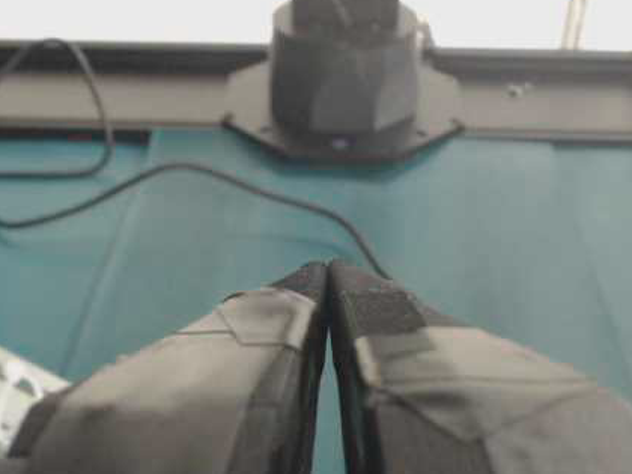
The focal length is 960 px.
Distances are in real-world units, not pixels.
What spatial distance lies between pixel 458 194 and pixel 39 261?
1.013 ft

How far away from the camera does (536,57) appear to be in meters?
0.91

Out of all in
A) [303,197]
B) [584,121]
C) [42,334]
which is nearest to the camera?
[42,334]

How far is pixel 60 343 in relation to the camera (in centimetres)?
58.1

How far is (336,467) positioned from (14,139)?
44.3 cm

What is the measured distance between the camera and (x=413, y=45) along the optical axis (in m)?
0.76

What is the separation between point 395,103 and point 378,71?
3.7 centimetres

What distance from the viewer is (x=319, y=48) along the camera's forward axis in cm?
72.7

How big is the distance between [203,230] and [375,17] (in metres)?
0.21

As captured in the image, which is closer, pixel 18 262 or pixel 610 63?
pixel 18 262

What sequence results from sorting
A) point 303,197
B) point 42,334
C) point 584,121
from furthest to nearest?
point 584,121
point 303,197
point 42,334

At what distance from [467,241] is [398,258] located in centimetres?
5.5

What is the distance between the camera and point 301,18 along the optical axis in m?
0.74

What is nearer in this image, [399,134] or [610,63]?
[399,134]

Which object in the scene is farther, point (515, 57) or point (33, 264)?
point (515, 57)

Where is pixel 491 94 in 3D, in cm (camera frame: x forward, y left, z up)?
(87.1, -16.0, 13.0)

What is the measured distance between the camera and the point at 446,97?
0.83m

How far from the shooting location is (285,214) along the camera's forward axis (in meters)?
0.70

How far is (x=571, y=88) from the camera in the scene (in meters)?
0.88

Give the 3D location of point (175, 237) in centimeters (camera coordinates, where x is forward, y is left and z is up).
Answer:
(67.8, 9.9, 0.0)

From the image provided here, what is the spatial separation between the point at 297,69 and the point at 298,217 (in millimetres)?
123

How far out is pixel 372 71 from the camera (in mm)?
737

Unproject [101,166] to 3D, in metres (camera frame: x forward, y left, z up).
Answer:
(0.759, 0.169, 0.056)
